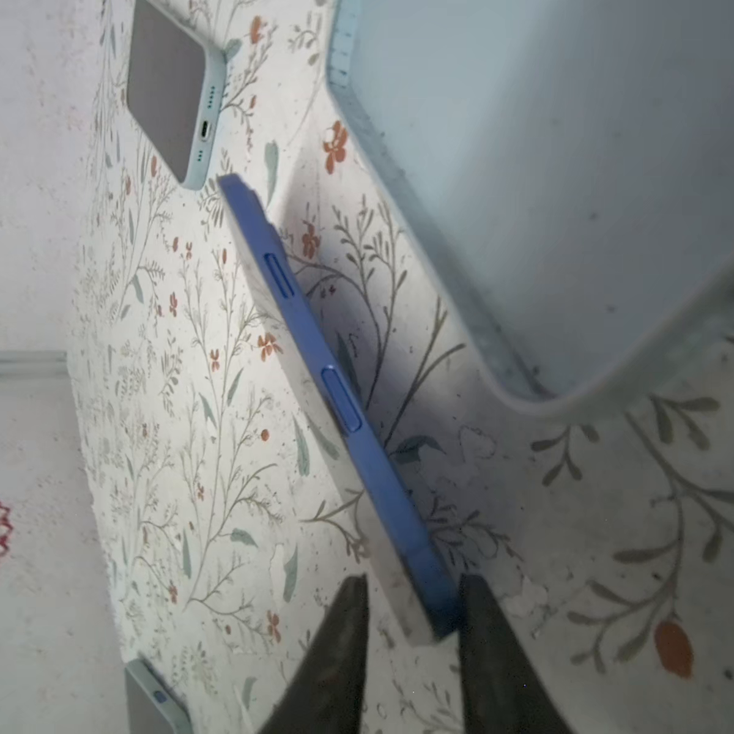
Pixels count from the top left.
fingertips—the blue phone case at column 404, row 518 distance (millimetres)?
Looks like 21mm.
